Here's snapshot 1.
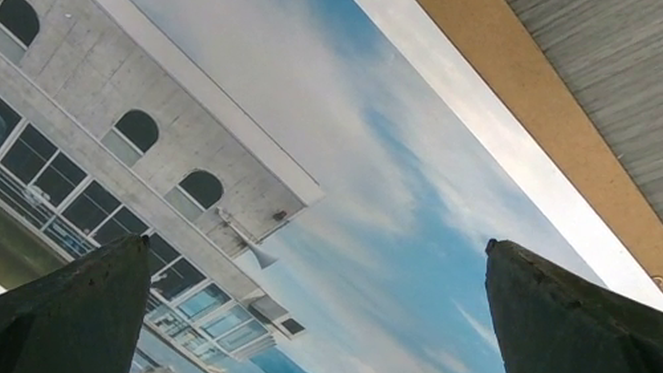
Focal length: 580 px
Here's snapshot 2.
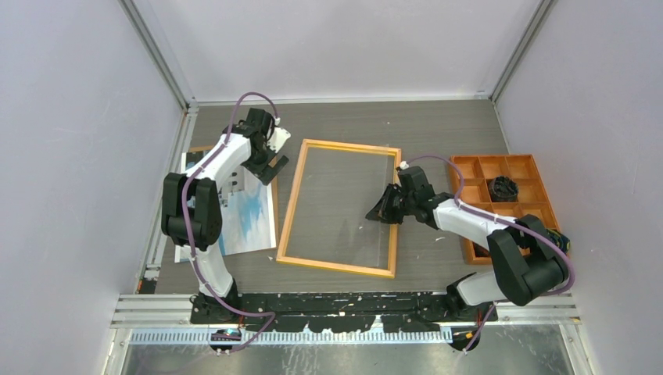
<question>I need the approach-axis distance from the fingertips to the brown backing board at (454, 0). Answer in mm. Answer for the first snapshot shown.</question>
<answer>67 mm</answer>
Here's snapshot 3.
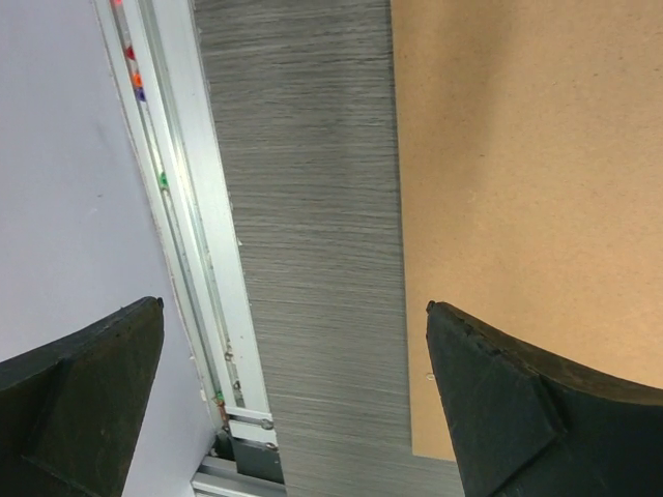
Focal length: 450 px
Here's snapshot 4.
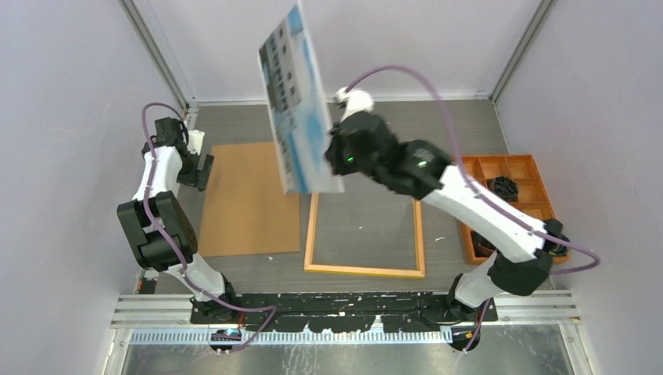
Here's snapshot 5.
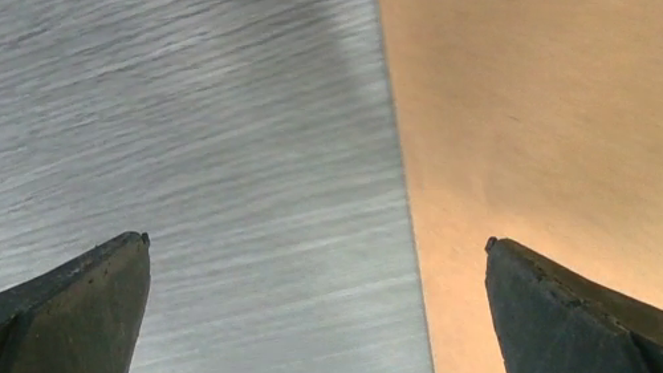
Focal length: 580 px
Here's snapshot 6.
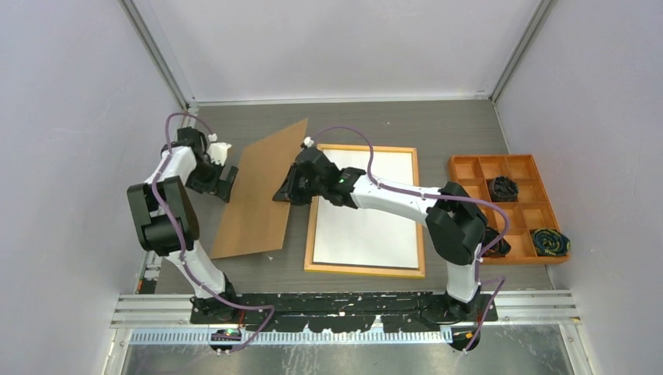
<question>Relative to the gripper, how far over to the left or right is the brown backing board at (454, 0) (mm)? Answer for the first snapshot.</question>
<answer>right: 41 mm</answer>
